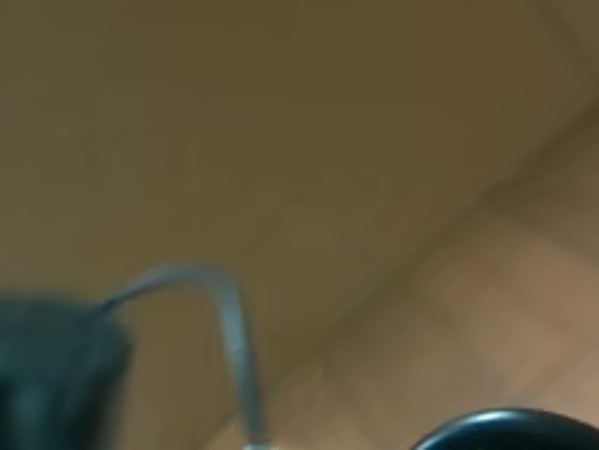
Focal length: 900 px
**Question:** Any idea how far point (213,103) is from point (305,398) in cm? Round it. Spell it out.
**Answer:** twenty-nine centimetres

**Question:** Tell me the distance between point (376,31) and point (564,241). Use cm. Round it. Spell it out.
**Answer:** twenty-five centimetres

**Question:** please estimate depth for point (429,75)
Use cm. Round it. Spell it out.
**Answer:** eighty-seven centimetres

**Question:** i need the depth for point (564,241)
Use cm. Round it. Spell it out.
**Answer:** seventy-eight centimetres

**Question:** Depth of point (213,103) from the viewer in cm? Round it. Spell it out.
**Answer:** eighty-four centimetres

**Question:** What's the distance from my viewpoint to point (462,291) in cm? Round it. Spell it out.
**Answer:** eighty-three centimetres

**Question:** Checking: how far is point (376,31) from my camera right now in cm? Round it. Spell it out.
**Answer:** eighty-five centimetres

